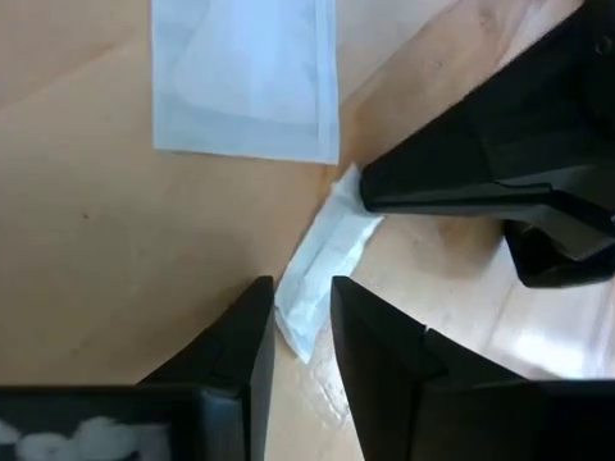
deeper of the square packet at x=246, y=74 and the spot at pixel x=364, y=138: The spot at pixel x=364, y=138.
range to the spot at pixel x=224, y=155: 0.10 metres.
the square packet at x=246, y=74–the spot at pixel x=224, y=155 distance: 0.02 metres.
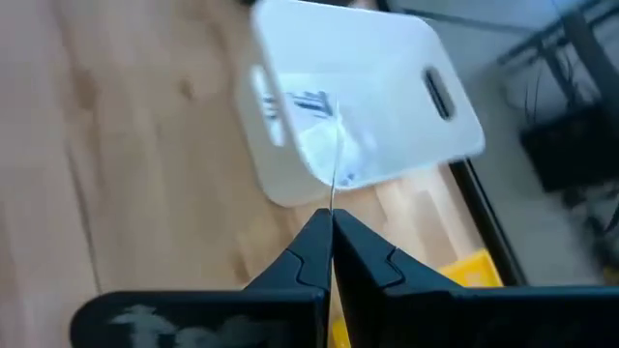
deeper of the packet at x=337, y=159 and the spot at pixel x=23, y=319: The packet at x=337, y=159.
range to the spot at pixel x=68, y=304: 0.17 metres.
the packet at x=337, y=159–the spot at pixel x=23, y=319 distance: 0.23 metres.
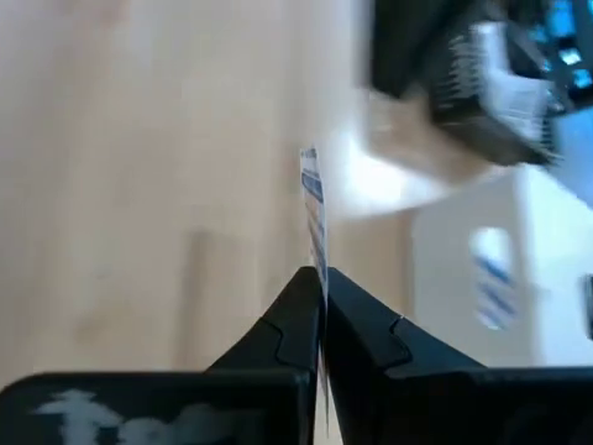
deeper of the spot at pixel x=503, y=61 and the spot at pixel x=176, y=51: The spot at pixel x=503, y=61.
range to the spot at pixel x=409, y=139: 0.31 metres.
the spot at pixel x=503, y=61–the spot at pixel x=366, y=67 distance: 0.30 metres.
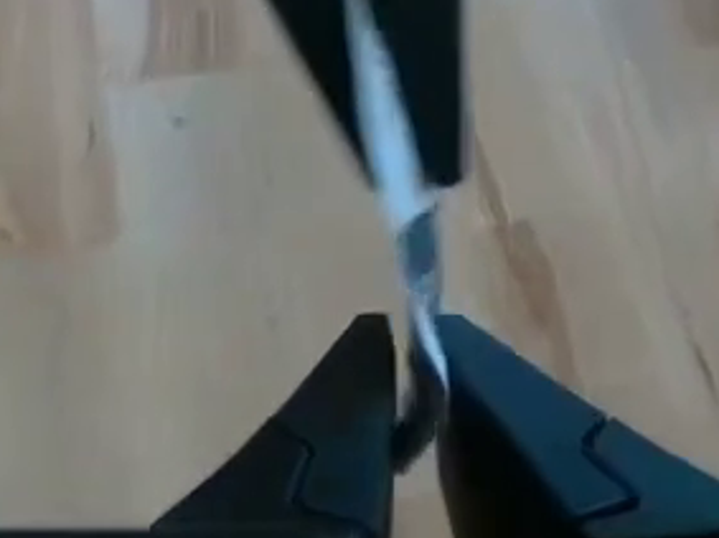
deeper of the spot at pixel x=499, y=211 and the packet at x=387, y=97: The spot at pixel x=499, y=211.
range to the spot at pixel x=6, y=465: 0.19 metres.
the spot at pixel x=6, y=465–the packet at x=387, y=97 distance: 0.15 metres.
